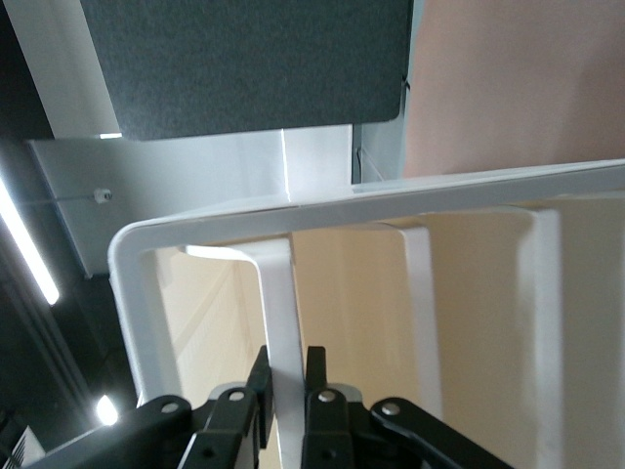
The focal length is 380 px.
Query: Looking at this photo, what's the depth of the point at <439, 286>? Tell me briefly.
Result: The point at <439, 286> sits about 205 mm away.
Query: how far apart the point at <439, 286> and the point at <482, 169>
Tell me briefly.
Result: Estimated: 255 mm.
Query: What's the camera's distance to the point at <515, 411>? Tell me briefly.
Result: I'd estimate 222 mm.
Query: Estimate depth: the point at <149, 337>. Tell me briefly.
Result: I'd say 168 mm.
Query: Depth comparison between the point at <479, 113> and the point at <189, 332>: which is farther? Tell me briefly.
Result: Looks like the point at <479, 113>.
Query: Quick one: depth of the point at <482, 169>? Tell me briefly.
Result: Roughly 409 mm from the viewpoint.
